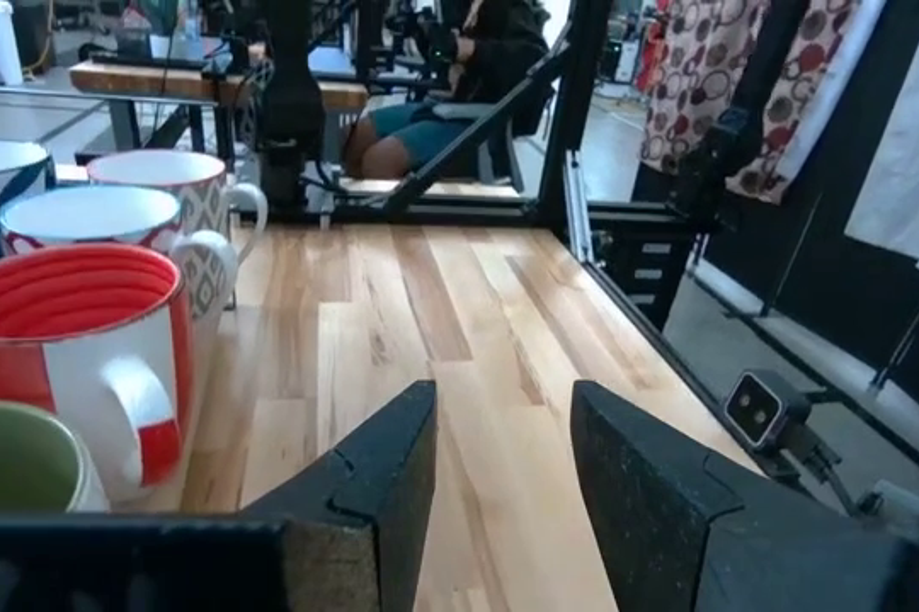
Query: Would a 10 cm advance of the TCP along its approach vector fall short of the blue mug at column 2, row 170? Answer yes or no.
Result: yes
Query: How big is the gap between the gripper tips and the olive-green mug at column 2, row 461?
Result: 19.2 cm
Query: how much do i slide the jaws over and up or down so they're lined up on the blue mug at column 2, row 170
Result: left: 29.3 cm / up: 2.2 cm
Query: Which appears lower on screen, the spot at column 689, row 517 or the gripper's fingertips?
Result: the spot at column 689, row 517
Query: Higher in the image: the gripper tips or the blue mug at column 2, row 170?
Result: the blue mug at column 2, row 170
